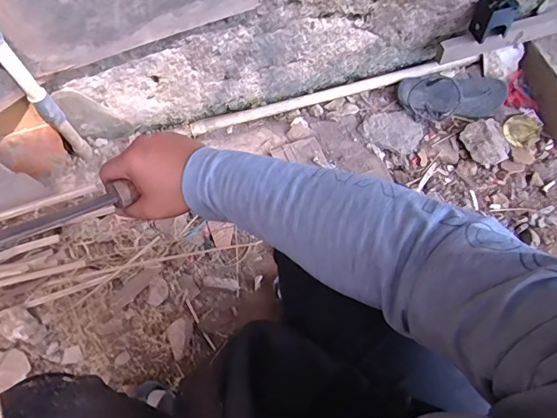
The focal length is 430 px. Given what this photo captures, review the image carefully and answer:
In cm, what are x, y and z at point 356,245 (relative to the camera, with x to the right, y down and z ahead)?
(6.6, 3.1, 36.0)

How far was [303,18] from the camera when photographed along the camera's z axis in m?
0.794

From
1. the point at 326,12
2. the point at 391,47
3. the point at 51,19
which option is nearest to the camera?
the point at 51,19

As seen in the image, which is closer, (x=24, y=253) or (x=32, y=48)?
(x=32, y=48)

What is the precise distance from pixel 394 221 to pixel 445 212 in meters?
0.042

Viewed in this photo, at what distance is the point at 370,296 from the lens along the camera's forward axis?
374mm

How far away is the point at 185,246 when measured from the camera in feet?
2.789

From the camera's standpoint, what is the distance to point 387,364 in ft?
1.398

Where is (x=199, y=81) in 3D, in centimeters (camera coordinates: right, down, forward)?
(-16.2, -26.3, 86.9)

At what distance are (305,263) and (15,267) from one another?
0.640 metres

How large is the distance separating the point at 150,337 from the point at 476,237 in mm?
653

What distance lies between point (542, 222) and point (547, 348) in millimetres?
776

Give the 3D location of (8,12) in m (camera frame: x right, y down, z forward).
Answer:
(-0.401, -0.291, 0.621)

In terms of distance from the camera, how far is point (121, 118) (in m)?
0.895

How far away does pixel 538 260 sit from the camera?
291mm

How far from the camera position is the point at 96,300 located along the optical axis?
0.813 m

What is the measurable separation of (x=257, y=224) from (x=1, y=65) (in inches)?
21.84

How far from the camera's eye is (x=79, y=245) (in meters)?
0.843

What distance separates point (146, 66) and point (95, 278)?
0.420 m

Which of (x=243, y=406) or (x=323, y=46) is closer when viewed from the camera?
(x=243, y=406)

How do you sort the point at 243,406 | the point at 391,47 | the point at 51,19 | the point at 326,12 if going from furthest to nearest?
the point at 391,47
the point at 326,12
the point at 51,19
the point at 243,406

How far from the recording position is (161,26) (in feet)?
2.365

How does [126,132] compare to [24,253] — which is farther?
[126,132]
